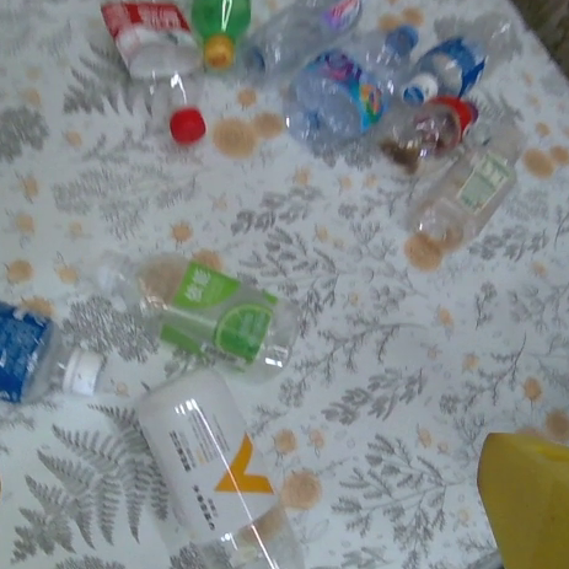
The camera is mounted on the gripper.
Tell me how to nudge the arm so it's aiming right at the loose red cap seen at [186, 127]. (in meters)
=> Left: 0.038 m, then up: 0.014 m.
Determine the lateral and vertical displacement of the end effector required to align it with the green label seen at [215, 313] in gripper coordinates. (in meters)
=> Left: 0.010 m, then down: 0.098 m.
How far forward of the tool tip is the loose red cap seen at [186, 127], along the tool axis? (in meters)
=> About 0.375 m.
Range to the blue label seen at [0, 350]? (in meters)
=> About 0.304 m.
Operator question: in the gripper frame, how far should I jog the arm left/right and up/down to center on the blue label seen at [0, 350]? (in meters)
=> Left: 0.146 m, then down: 0.097 m.
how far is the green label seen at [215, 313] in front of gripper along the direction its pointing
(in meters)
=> About 0.236 m.
